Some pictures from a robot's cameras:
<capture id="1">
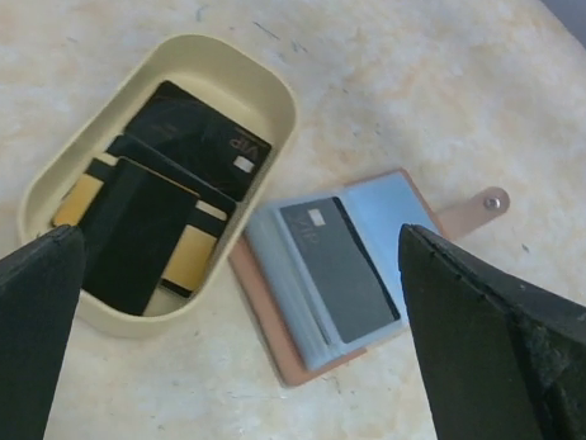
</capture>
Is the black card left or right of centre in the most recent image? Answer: left
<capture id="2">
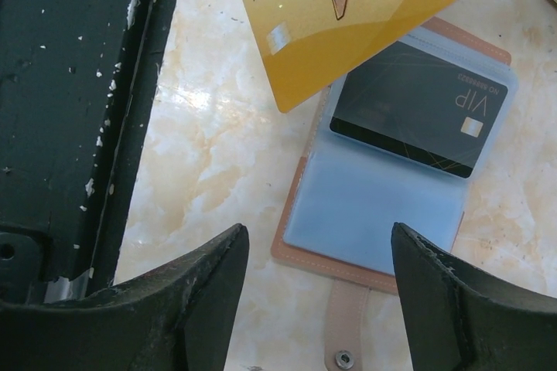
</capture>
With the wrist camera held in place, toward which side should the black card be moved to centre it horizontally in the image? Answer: left
